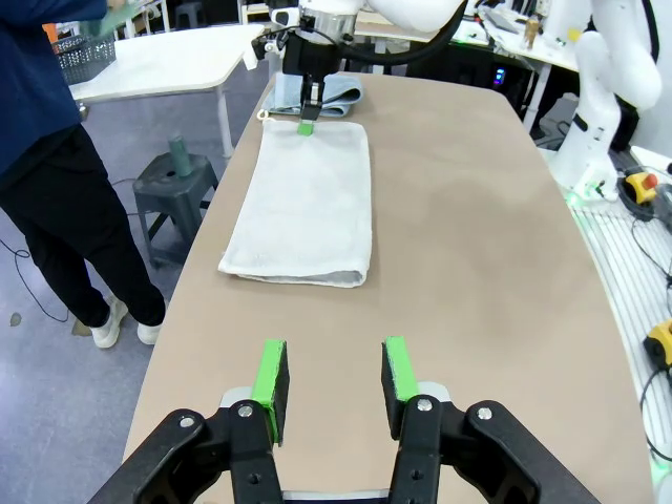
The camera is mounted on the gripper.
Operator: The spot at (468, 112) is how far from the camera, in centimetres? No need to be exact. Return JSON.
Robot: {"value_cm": 78}
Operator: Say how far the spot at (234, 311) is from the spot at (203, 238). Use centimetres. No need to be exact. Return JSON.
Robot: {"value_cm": 13}
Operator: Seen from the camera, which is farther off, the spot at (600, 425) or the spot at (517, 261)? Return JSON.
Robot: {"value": "spot at (517, 261)"}
